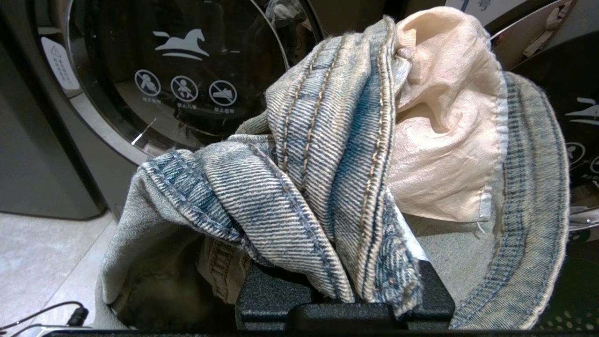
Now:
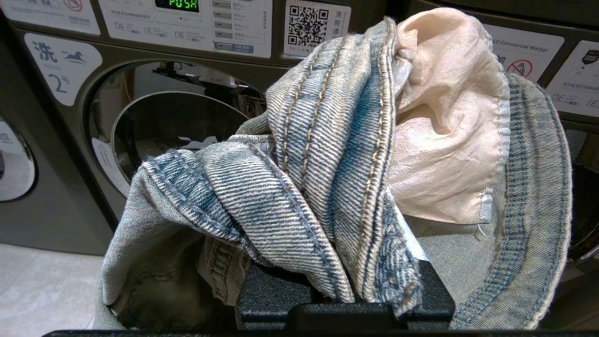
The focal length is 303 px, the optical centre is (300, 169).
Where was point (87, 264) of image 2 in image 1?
[57, 229]
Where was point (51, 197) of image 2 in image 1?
[3, 137]
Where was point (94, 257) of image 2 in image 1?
[66, 221]
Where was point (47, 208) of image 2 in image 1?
[1, 153]
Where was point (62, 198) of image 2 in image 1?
[18, 138]
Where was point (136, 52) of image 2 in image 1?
out of view
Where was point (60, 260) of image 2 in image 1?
[25, 224]
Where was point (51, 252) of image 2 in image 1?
[16, 215]
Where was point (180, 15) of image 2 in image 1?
out of view
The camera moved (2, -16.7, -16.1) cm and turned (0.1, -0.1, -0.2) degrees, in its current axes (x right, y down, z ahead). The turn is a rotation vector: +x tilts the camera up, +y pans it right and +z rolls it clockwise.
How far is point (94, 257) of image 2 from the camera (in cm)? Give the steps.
In image 1: (66, 221)
Lens distortion: small
With the camera's turn undone = (66, 221) rotated by (-0.1, 0.1, 0.2) degrees = (67, 221)
Shift in y = 221 - 257 = -36 px
Pixels from centre = 221 - 169 = 52 px
Depth = (focal length × move down - pixels from centre × move ahead) / shift = (303 × (-16.7) - 52 × (-16.1)) / (-36) = (-5060.1 - (-837.2)) / (-36) = -4222.9 / (-36) = 117.3 cm
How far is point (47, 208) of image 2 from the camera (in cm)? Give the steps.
In image 1: (1, 153)
Lens distortion: too large to triangulate
Estimated depth ≈ 94.6 cm
